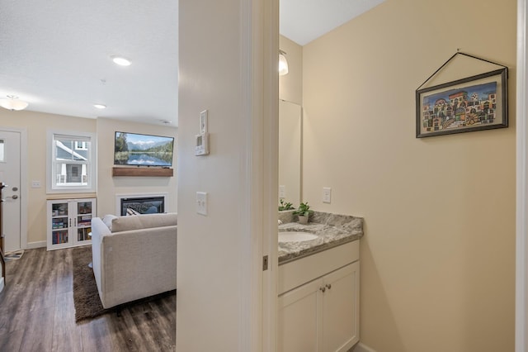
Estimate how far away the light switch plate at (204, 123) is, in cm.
124.4
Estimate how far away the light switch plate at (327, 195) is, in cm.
203.7
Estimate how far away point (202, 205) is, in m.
1.25
